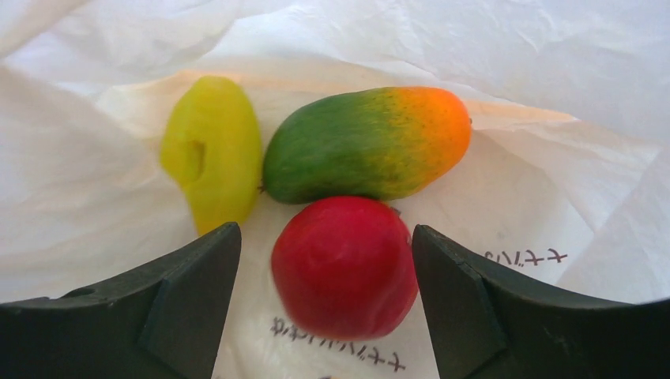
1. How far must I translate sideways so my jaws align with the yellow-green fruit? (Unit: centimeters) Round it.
About 6 cm to the left, I think.
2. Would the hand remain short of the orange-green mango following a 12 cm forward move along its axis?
No.
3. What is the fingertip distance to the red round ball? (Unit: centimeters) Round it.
Looks like 2 cm.
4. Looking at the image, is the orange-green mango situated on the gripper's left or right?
Easy: right.
